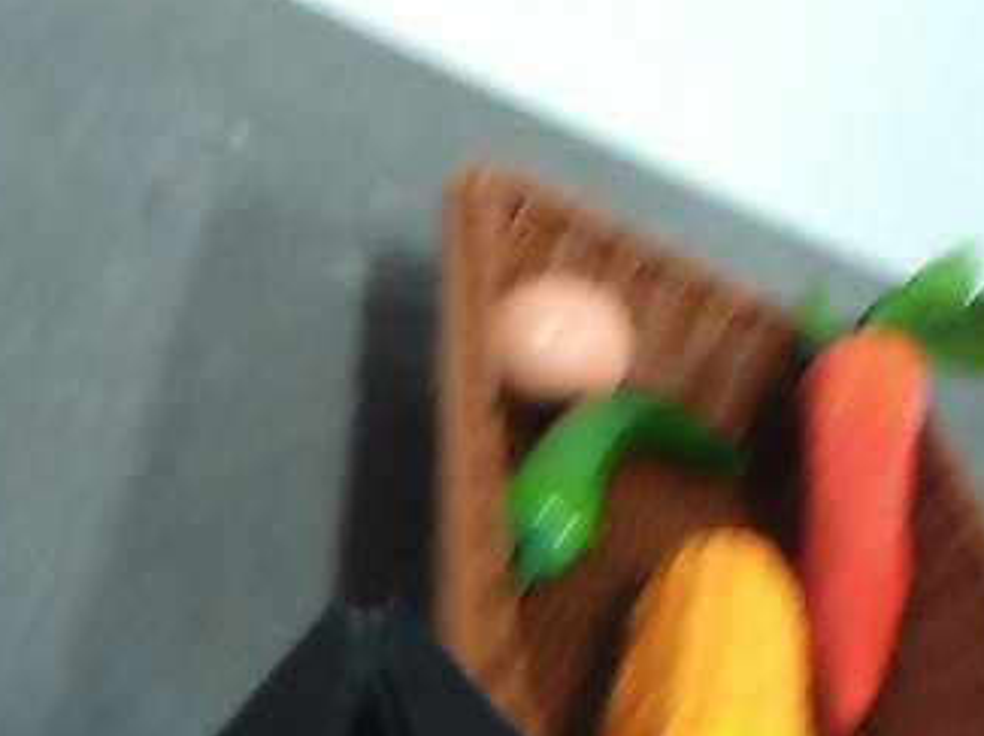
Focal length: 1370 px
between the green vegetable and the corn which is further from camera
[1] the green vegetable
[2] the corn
1
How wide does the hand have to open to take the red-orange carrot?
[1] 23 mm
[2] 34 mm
2
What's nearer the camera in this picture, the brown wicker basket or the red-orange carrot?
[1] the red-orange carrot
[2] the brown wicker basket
2
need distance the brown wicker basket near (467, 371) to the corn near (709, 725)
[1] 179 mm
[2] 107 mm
2
